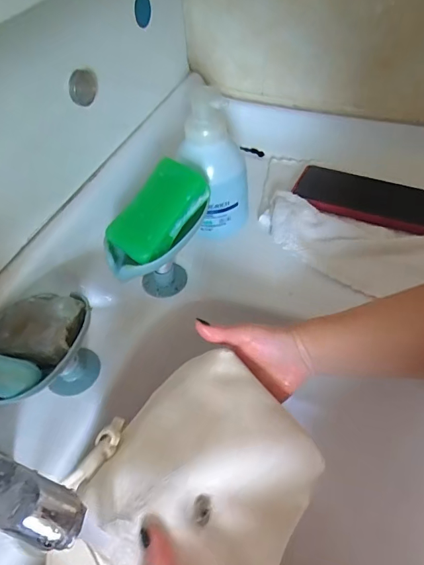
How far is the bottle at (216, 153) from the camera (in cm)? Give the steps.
Edge pixels: (195, 89), (237, 230)
Real span: about 16.1 cm
Span in pixels = sqrt((237 - 195)^2 + (230 - 89)^2) = 147 px
Focal length: about 420 px
Distance from the camera = focal length * real span / span in pixels = 420 * 16.1 / 147 = 46.0 cm
